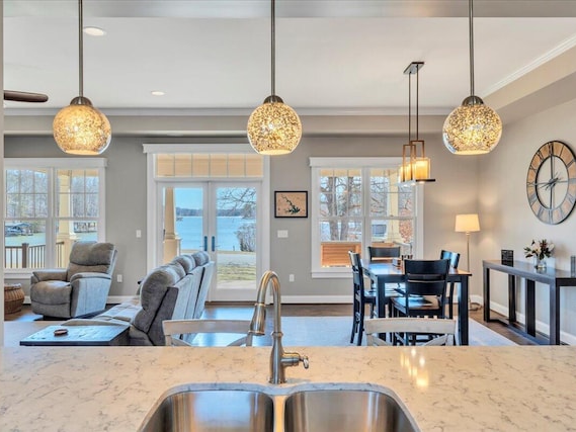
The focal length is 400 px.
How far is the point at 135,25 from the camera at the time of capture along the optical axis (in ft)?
10.3

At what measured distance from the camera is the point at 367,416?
1.24 m

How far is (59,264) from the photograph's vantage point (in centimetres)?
622

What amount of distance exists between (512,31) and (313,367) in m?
3.28

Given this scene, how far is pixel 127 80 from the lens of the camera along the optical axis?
4.42m

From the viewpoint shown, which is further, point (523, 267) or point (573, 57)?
point (523, 267)

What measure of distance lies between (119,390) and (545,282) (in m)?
4.11

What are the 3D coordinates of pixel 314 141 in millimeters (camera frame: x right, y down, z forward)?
(406, -1158, 6239)

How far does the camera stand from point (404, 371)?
4.38ft

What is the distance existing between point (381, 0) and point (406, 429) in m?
2.10

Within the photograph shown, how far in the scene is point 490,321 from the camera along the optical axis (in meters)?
5.21

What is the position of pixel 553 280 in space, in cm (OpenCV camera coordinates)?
(250, 61, 385)

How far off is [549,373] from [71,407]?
4.76 feet

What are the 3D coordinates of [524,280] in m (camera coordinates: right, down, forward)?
(2.94, 0.80, 5.06)

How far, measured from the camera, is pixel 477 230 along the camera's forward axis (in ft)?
18.7

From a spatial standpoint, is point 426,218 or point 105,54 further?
point 426,218

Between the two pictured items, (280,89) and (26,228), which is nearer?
(280,89)

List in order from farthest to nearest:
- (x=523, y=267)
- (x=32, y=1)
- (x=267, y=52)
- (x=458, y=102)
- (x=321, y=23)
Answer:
(x=458, y=102)
(x=523, y=267)
(x=267, y=52)
(x=321, y=23)
(x=32, y=1)

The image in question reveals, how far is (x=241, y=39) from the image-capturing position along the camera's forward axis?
3.40 meters

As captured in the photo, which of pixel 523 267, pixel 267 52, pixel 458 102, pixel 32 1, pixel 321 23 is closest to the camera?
pixel 32 1

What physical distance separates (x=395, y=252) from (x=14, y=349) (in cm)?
440

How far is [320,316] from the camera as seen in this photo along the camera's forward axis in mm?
5506

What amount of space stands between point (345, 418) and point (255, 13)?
2.17m
